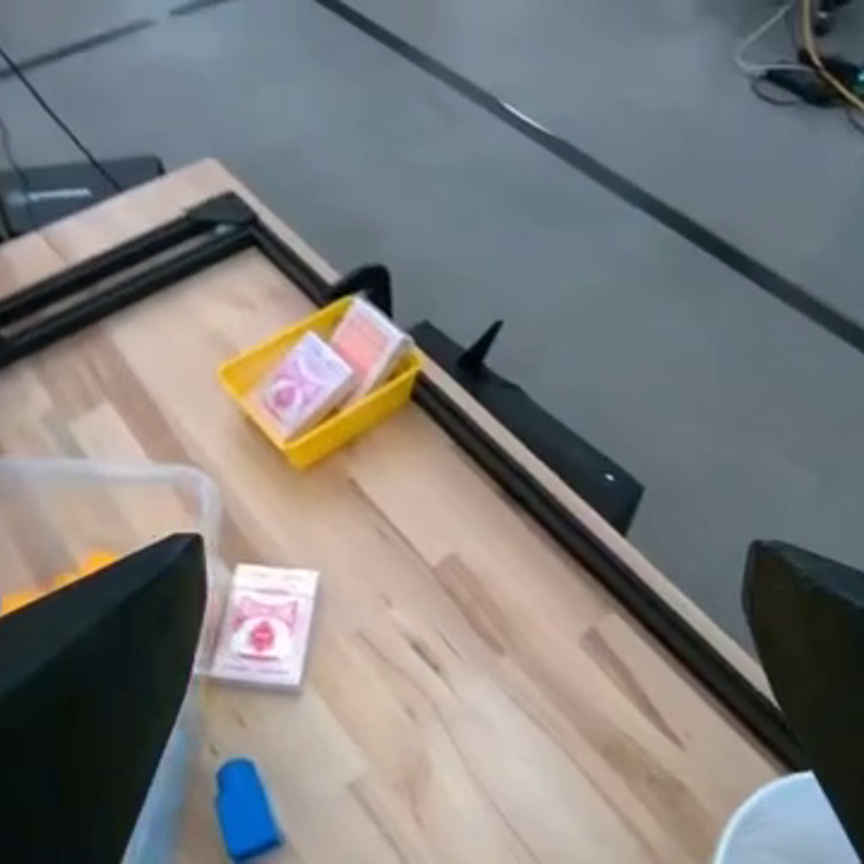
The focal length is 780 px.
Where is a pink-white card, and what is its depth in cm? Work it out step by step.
Position in the image: (270, 608)
Endpoints: (254, 684), (273, 570)
Apparent size = √((273 − 254)² + (684 − 570)²) = 116 px
Physical size ≈ 8.7 cm
Depth = focal length × physical size / apparent size = 780 × 8.7 / 116 = 58.5 cm
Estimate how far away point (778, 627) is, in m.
0.099
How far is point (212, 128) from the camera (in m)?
2.528
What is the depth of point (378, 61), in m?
2.760
